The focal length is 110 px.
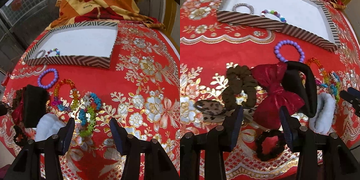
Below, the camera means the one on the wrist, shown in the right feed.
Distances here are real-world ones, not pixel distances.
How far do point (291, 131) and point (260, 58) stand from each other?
0.156 metres

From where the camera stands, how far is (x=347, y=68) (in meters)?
0.289

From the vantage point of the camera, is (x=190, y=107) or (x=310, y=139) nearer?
(x=310, y=139)

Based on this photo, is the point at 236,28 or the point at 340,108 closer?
the point at 236,28

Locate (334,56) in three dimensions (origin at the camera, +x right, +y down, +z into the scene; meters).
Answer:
(0.198, -0.096, 0.273)

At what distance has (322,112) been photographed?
0.184 meters

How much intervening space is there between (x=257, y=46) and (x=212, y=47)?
89 millimetres

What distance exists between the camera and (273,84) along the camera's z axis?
0.562 feet

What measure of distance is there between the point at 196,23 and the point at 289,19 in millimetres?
237

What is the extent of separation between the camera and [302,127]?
83 millimetres

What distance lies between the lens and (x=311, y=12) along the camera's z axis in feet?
0.941

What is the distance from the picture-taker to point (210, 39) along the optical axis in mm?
176

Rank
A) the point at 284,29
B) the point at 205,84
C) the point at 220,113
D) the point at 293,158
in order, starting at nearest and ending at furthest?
the point at 220,113
the point at 205,84
the point at 293,158
the point at 284,29

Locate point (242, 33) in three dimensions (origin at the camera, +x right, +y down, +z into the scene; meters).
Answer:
(-0.057, -0.120, 0.198)

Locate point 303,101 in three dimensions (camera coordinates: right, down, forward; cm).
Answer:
(5.3, 1.8, 16.4)

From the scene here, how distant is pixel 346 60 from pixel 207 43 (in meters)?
0.419

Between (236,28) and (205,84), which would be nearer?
(205,84)

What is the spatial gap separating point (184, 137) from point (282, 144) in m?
0.161

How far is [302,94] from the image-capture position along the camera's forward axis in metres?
0.167

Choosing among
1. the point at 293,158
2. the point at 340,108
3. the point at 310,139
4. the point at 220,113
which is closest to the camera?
the point at 310,139

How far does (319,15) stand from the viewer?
29.7cm

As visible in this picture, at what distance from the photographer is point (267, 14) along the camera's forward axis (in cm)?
22.3

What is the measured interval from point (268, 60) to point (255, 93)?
74 mm
